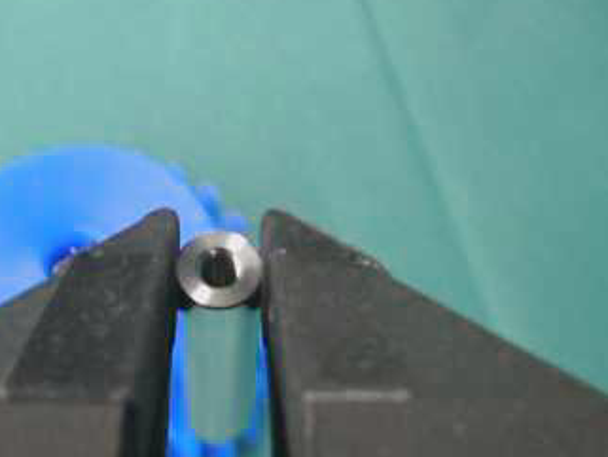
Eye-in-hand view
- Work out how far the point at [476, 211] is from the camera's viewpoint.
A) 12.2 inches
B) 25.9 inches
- A
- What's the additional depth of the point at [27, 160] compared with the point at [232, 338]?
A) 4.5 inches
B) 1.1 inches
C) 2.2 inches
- A
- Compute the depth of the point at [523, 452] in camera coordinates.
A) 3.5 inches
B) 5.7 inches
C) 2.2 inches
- A
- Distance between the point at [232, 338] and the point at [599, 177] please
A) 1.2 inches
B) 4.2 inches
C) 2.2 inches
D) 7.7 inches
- D
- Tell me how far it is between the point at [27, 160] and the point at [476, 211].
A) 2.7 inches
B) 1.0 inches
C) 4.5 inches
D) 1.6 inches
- C
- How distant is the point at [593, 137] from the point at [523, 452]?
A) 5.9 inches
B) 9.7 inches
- B
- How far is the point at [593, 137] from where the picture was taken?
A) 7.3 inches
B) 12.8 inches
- B
